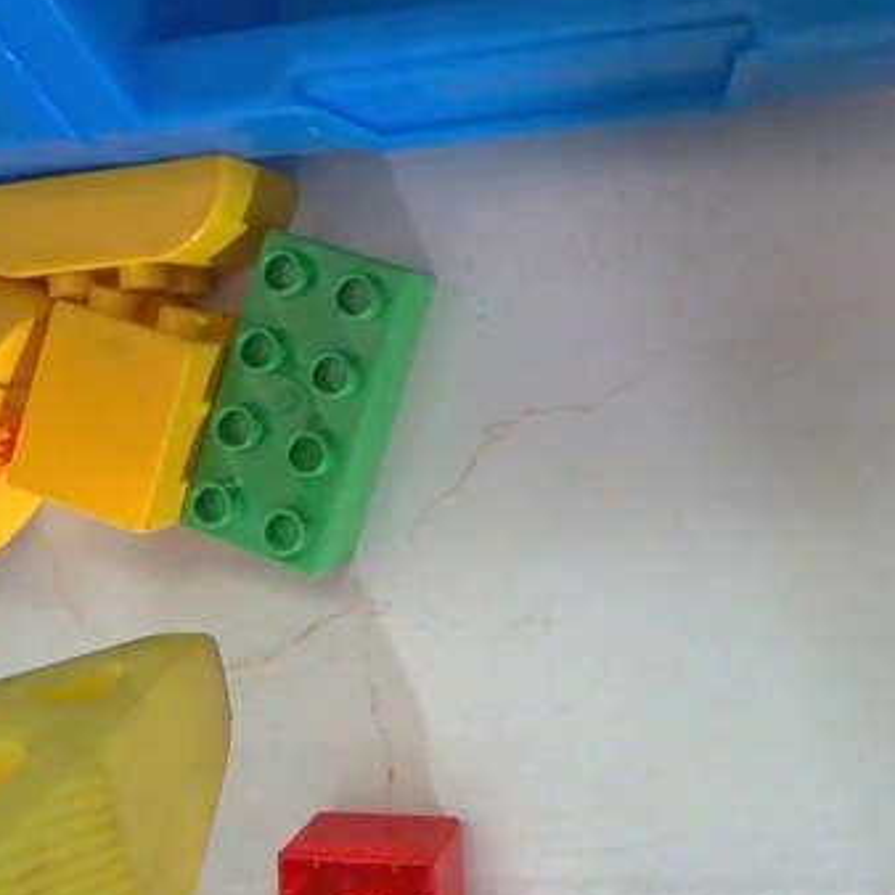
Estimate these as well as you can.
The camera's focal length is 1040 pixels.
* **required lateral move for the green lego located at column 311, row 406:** left
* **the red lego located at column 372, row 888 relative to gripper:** left by 0.037 meters, then down by 0.115 meters, then forward by 0.059 meters
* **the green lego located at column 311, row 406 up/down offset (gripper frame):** down by 0.036 meters
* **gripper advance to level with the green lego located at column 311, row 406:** 0.107 meters
